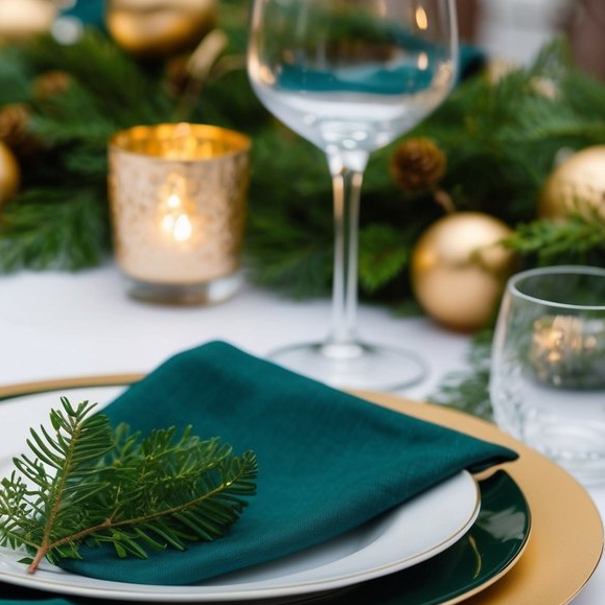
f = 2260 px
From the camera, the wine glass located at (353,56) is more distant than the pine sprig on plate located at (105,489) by 26.1 cm.
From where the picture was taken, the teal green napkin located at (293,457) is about 87.6 cm away.
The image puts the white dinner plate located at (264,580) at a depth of 78.2 cm.
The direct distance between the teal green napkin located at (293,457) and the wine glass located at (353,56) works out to 25.8 cm.
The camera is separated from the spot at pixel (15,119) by 136.6 cm.
